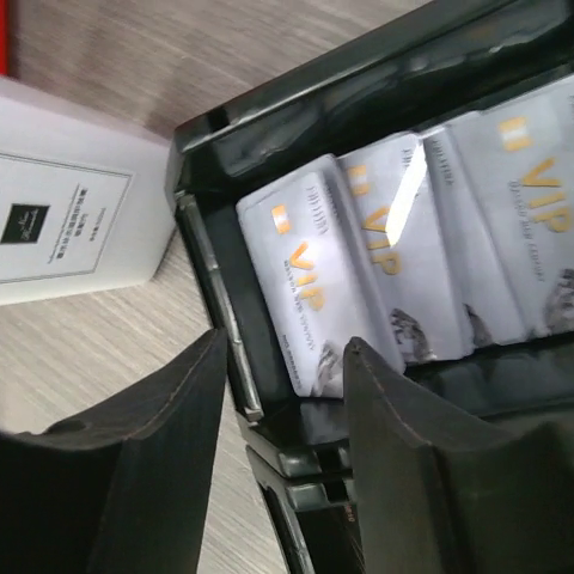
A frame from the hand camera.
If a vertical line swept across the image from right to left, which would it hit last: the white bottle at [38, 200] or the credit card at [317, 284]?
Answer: The white bottle
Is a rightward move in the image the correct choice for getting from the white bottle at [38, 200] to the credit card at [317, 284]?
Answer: Yes
